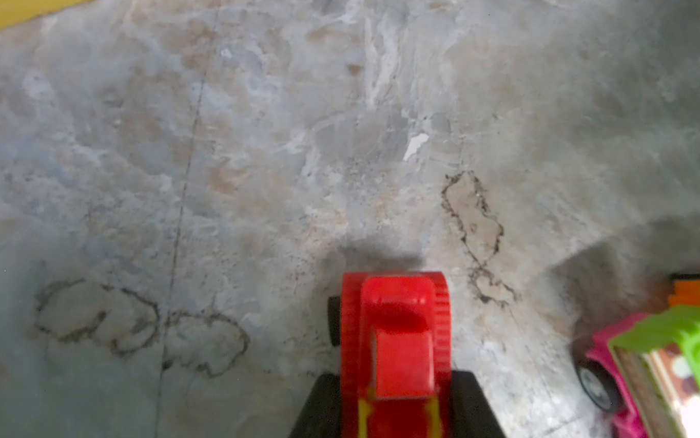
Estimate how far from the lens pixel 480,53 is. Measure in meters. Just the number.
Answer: 0.117
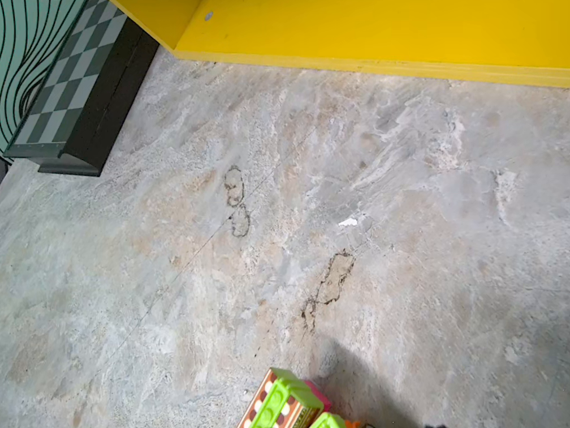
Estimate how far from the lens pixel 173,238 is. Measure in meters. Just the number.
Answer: 0.292
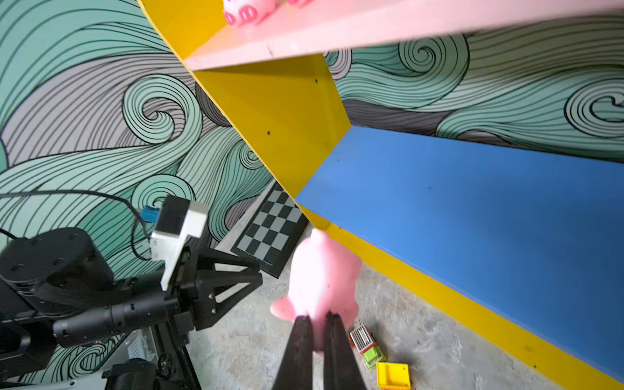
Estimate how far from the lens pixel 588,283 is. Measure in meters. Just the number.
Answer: 0.207
